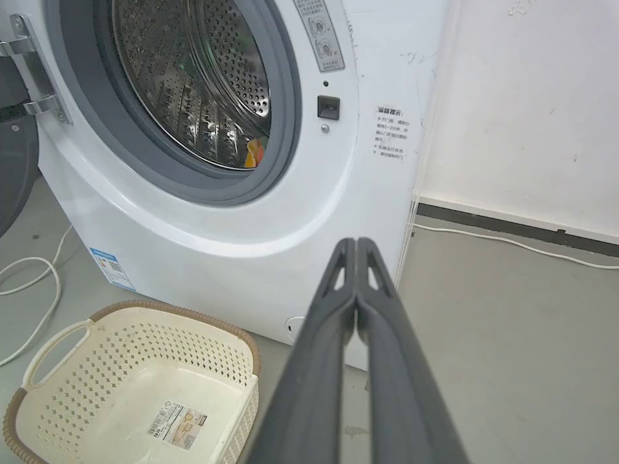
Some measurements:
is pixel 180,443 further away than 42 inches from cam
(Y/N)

N.

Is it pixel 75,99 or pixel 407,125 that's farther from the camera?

Pixel 75,99.

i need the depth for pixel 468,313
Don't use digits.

Twenty-seven inches.

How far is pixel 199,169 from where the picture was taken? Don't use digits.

Twenty-one inches.

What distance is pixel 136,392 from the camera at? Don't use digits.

Twenty-four inches.

